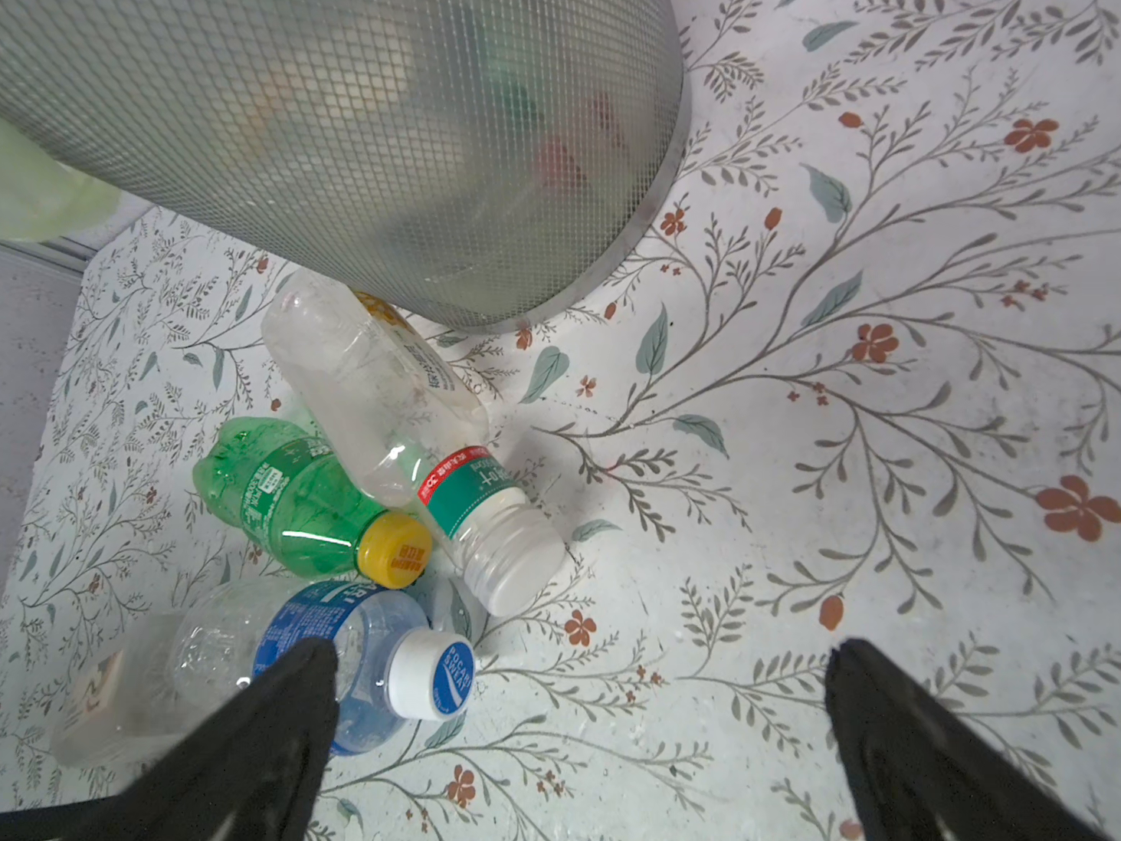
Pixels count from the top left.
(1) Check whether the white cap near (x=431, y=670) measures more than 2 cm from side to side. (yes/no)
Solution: yes
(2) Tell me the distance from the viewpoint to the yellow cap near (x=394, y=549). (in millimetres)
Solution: 235
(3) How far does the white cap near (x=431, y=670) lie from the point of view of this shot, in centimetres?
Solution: 20.4
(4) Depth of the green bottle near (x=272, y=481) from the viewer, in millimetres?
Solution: 258
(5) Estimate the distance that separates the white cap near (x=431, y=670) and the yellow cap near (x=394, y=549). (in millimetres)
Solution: 54
